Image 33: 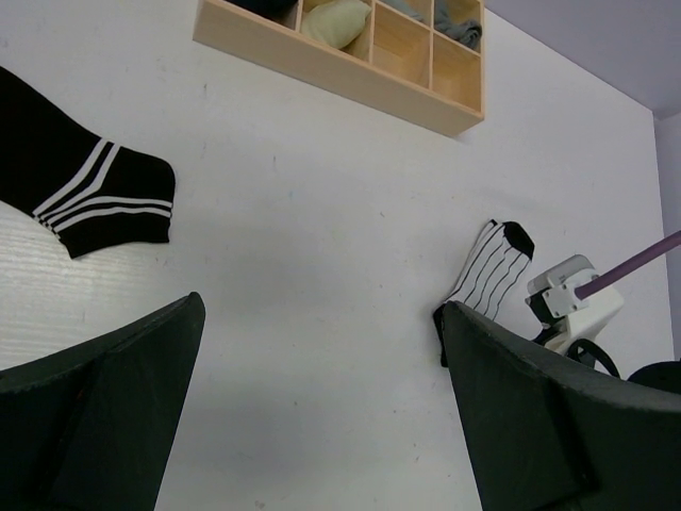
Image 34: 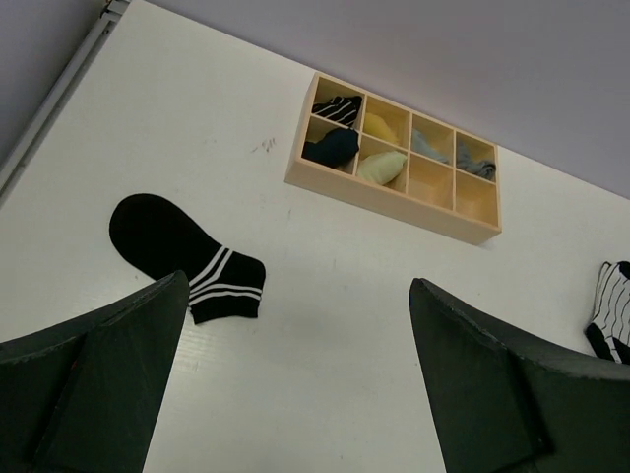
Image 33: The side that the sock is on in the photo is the left.
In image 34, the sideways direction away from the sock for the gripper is right.
